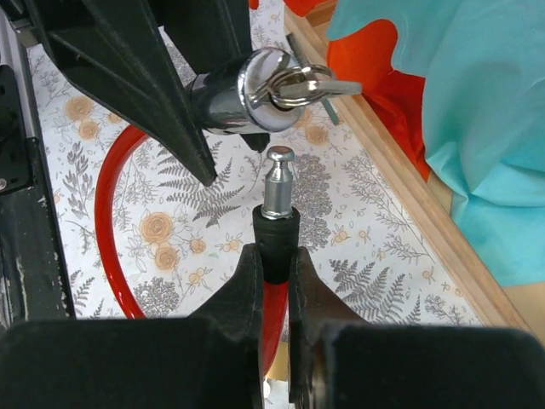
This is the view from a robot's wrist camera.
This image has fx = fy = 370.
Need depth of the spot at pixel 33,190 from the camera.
~47.4 centimeters
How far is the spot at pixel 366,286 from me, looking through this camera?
~42.7 centimeters
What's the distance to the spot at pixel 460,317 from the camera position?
~41.4 centimeters
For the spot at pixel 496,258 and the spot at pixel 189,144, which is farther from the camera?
the spot at pixel 496,258
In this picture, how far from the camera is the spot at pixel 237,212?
~46.1 centimeters
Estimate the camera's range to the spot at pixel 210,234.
~45.2 centimeters
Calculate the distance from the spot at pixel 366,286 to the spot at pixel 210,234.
~19.6 centimeters
